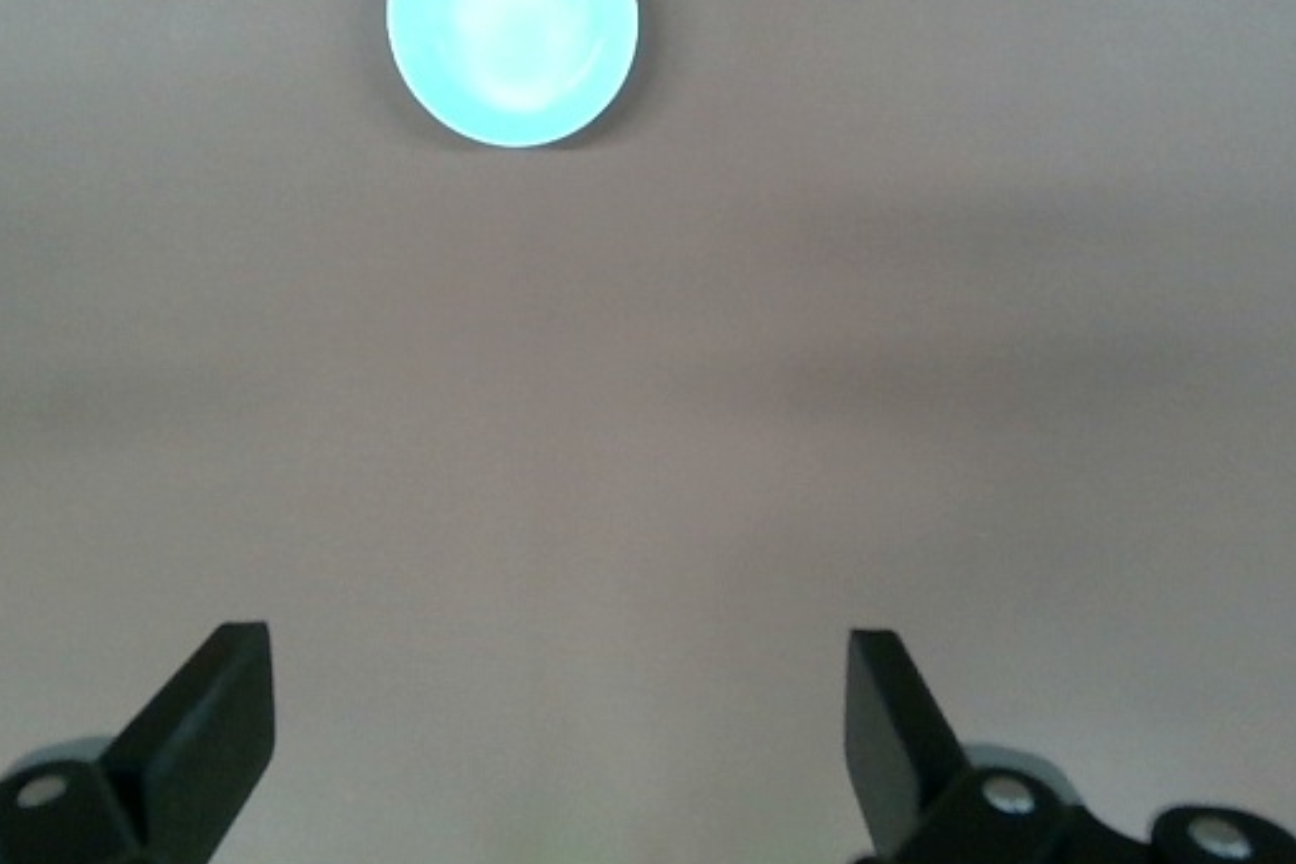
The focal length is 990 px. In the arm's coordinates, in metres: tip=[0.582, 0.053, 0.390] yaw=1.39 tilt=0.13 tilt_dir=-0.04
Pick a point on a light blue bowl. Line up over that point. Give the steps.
Light blue bowl: pixel (512, 11)
Going straight down, the gripper lands at: (593, 230)
Offset right in the picture ≈ -0.039 m
Offset up in the picture ≈ 0.118 m
Picture right, in the arm's axes = (cos(yaw), sin(yaw)) = (cos(1.39), sin(1.39)) = (0.180, 0.984)
Picture up, in the arm's axes = (-sin(yaw), cos(yaw)) = (-0.984, 0.180)
Move = offset right × picture right + offset up × picture up = -0.039 × (0.180, 0.984) + 0.118 × (-0.984, 0.180) = (-0.123, -0.017) m
New position = tip + move = (0.582, 0.053) + (-0.123, -0.017) = (0.459, 0.036) m
Length of the move = √((-0.123)² + (-0.017)²) = 0.124 m
Lined up before moving (within 0.02 m)? 0.124 ≥ 0.02, so no
